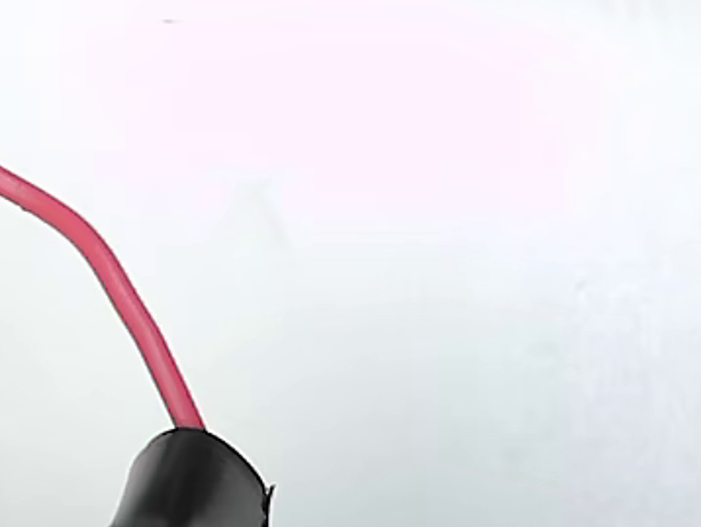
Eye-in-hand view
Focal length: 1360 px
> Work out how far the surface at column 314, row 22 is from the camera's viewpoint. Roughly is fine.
about 11 inches
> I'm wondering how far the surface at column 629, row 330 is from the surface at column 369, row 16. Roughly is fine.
about 3 inches
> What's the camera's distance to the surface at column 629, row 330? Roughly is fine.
about 10 inches
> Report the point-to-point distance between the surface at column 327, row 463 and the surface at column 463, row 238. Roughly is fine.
about 2 inches
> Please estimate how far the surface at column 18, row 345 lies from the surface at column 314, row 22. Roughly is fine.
about 3 inches
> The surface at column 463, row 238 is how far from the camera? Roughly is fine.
about 10 inches
